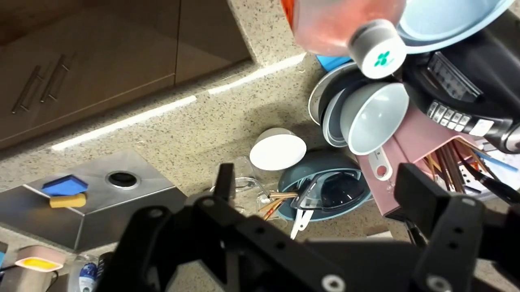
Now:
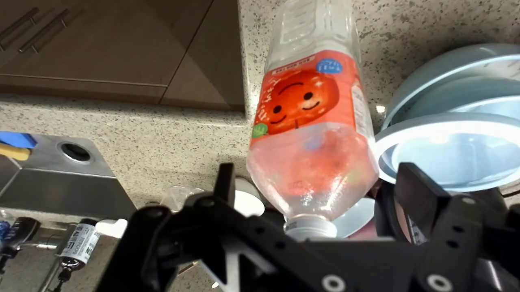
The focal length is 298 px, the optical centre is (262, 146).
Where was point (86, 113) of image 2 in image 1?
[118, 122]
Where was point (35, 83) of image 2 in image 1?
[65, 120]
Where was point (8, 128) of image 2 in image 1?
[60, 167]
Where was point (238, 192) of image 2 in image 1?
[276, 138]
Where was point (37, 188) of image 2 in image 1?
[104, 225]
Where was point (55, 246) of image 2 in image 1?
hidden
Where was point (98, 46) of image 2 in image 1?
[102, 71]
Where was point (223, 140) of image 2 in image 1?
[243, 95]
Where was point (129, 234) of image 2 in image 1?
on the gripper
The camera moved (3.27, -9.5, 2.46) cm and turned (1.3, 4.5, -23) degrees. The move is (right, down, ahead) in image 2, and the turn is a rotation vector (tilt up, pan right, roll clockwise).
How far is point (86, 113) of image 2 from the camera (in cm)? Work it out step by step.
Match in image 1: (118, 122)
Lens distortion: small
Without the rotation = (118, 122) rotated by (-1.3, -4.5, 23) degrees = (110, 67)
Shift in y = 67 - 113 = -46 px
Pixels from centre = 67 - 146 = -79 px
Depth = (focal length * move down - pixels from centre * move ahead) / shift = (298 * (-9.5) - (-79) * 2.46) / (-46) = (-2831 - (-194.34)) / (-46) = -2636.66 / (-46) = 57.3 cm
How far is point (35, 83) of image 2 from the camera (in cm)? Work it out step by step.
Match in image 1: (65, 120)
Lens distortion: small
Without the rotation = (65, 120) rotated by (-1.3, -4.5, 23) degrees = (58, 42)
Shift in y = 42 - 83 = -41 px
Pixels from centre = 42 - 146 = -104 px
Depth = (focal length * move down - pixels from centre * move ahead) / shift = (298 * (-9.5) - (-104) * 2.46) / (-41) = (-2831 - (-255.84)) / (-41) = -2575.16 / (-41) = 62.8 cm
